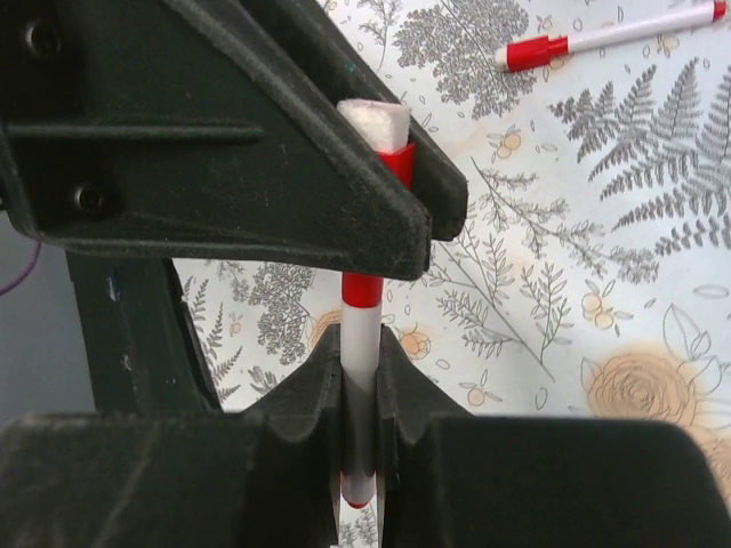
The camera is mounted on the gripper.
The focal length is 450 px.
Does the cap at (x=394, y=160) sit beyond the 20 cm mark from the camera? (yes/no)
No.

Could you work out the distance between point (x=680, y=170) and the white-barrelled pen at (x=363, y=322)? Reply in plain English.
Best guess: 20.4 cm.

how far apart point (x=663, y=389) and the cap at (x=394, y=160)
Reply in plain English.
About 19.0 cm, straight-line.

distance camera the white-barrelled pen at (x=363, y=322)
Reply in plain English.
Somewhere near 10.2 cm.

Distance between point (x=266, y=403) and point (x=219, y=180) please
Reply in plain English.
It's about 4.3 cm.

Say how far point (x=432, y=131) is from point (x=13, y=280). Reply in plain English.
Looks like 54.6 cm.

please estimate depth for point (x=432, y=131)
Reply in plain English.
It's about 29.3 cm away.

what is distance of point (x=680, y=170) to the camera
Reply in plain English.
Looks like 21.8 cm.

